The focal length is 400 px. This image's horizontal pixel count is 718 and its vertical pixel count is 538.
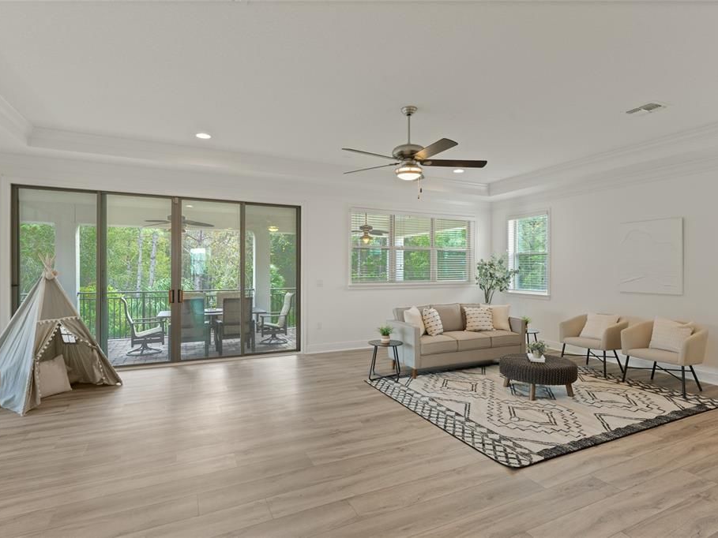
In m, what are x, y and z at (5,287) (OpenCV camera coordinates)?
(-4.44, 0.23, 5.16)

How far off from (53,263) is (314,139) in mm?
3696

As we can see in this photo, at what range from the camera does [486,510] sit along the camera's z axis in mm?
2381

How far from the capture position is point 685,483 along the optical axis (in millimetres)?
2639

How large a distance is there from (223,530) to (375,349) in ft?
10.5

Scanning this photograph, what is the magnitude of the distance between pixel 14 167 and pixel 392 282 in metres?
5.79

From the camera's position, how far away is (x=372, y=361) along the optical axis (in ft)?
19.2

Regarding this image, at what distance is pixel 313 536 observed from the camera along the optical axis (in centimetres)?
218

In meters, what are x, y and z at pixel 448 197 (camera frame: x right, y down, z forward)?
(1.74, -1.39, 7.81)

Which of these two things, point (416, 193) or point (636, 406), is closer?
point (636, 406)

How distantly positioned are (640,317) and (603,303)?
61 centimetres

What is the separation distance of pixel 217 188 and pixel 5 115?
8.34ft

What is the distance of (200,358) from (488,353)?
4310 millimetres

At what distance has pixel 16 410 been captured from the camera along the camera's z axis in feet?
13.4

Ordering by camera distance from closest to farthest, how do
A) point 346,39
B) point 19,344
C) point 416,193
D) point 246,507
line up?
point 246,507 → point 346,39 → point 19,344 → point 416,193

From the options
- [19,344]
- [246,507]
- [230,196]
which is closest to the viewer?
[246,507]

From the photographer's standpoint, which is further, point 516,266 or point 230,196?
point 516,266

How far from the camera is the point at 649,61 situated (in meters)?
3.13

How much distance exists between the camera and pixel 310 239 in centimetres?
687

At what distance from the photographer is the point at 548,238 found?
23.9ft

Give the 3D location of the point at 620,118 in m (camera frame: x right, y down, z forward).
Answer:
(2.86, -1.64, 4.35)

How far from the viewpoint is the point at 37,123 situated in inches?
184

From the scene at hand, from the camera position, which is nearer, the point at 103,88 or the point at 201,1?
the point at 201,1
